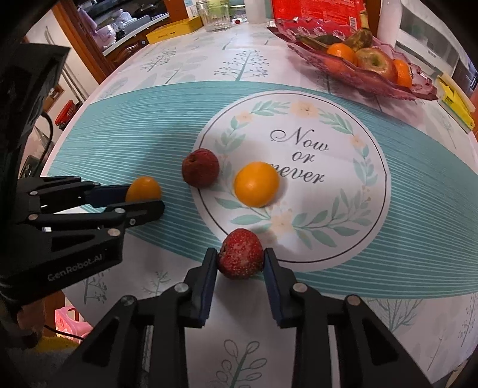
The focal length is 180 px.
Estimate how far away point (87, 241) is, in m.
0.064
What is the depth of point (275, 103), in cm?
18.8
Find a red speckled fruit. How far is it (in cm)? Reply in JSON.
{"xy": [241, 255], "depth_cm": 10.4}
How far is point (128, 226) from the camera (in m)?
0.111
